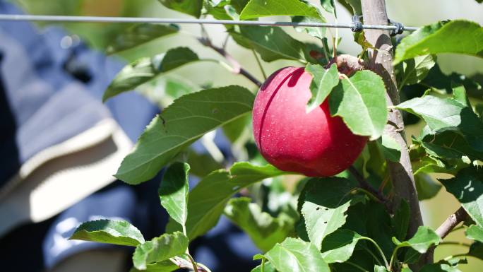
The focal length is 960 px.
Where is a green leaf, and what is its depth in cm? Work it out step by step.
Location: (182, 129)
Edges: (116, 176), (244, 88)
Size in the image = √((244 − 116)² + (176 − 88)²) = 155 px
True size ≈ 10.5 cm
Distance from the camera = focal length × true size / size in the image = 960 × 10.5 / 155 = 65.0 cm
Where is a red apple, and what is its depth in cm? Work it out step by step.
Location: (301, 128)
Edges: (261, 87), (342, 170)
Size in the image = √((342 − 261)² + (170 − 87)²) = 116 px
True size ≈ 7.0 cm
Distance from the camera = focal length × true size / size in the image = 960 × 7.0 / 116 = 57.9 cm
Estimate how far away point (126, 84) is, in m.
0.725
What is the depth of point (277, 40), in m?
0.659
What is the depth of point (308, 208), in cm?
59.3
